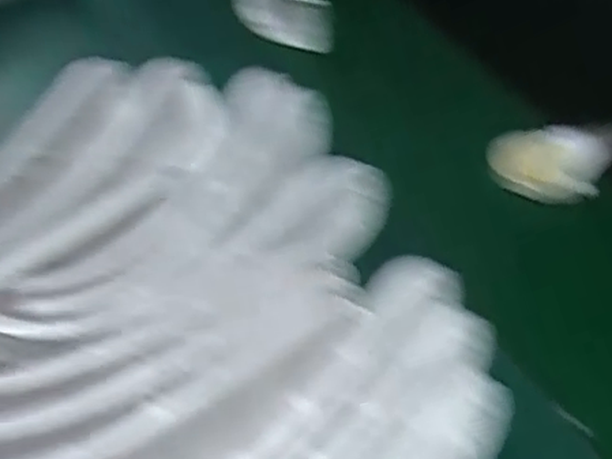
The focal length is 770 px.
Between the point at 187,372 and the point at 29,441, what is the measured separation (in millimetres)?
64

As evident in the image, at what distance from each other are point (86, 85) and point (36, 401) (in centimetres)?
21.7

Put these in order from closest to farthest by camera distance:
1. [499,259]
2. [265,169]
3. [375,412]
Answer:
[375,412]
[265,169]
[499,259]

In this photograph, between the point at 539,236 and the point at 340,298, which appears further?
the point at 539,236

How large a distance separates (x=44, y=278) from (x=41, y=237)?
25mm

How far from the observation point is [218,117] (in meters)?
0.434

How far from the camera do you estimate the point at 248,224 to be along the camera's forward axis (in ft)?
1.214

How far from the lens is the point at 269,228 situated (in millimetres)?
368

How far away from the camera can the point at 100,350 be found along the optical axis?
0.330 metres

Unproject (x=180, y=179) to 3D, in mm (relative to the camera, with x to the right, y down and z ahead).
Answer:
(-63, -26, 396)

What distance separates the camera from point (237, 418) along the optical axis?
303 millimetres

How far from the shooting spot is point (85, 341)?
33.7 cm

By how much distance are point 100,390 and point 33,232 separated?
0.104 m

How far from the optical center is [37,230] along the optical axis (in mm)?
384

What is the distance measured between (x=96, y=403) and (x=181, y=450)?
0.042 m

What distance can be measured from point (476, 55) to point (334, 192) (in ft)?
1.101

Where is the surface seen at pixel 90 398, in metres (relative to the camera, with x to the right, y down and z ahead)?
(-0.085, 0.067, 0.314)

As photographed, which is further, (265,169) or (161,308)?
(265,169)

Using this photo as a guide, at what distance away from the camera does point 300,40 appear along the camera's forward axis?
572mm

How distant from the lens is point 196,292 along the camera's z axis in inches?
13.68

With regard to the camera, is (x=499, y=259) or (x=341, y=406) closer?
(x=341, y=406)

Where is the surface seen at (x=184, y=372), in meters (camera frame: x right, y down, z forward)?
(-0.049, 0.058, 0.318)

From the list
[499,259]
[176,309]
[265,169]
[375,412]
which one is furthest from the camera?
[499,259]
